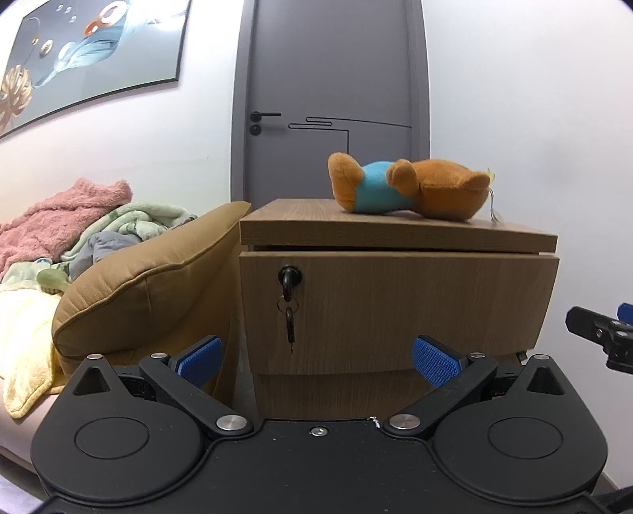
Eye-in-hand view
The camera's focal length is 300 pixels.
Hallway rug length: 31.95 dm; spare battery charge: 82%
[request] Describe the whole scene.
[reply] A wooden cabinet stands in front of a grey door, with an orange-brown and blue plush toy lying on top. To the left are a padded tan piece of furniture and a pile of soft fabrics, with a picture on the white wall above. A black gripper with blue pads fills the bottom of the view.
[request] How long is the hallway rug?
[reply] 31.95 dm
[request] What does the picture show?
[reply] It shows a black gripper with blue pads facing a wooden cabinet with a plush toy on top, in a room with a grey door.
[request] is the surface at (x=177, y=306) behind the surface at (x=422, y=297) depth-wise
[reply] no
[request] Distance from camera to the surface at (x=499, y=193) minus distance to the surface at (x=284, y=373): what is it? Answer in a sentence.
[reply] It's 52.9 cm deeper.
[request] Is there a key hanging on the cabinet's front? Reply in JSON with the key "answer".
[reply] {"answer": "yes"}
[request] closest to cam between the surface at (x=307, y=65) and the point at (x=400, y=312)? Tell me briefly.
[reply] The point at (x=400, y=312), it seems.
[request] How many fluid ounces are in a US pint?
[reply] There are 16 US fluid ounces in a US pint.
[request] So which is further, the surface at (x=135, y=172) or the surface at (x=367, y=168)? Tell me briefly.
[reply] Probably the surface at (x=135, y=172).
